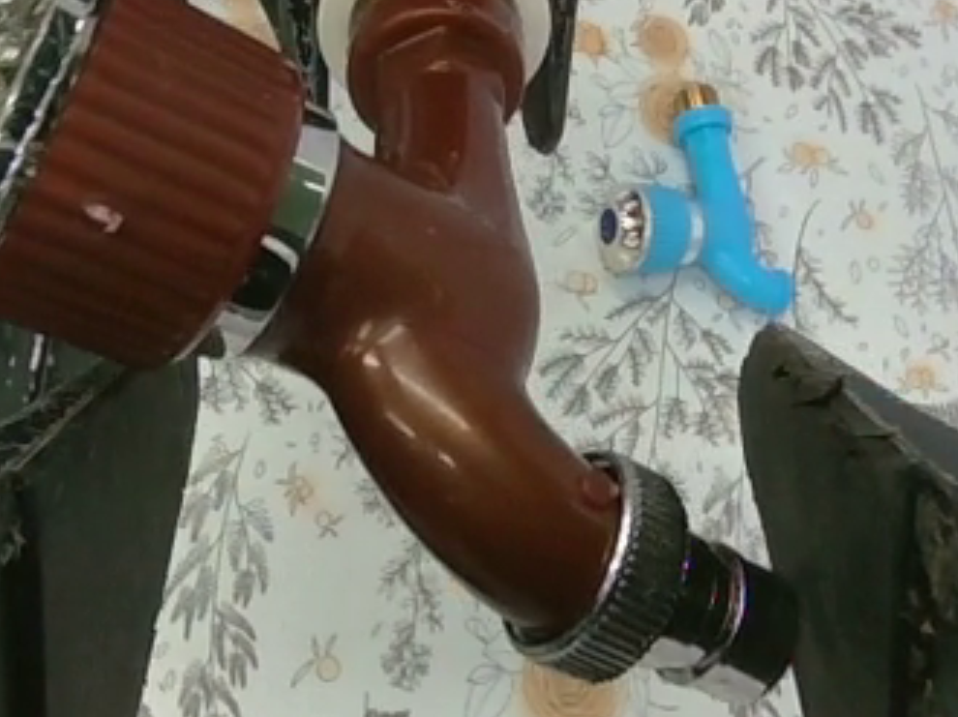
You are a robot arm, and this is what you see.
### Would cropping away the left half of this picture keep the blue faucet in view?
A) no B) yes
B

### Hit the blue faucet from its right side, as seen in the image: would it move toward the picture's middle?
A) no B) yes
B

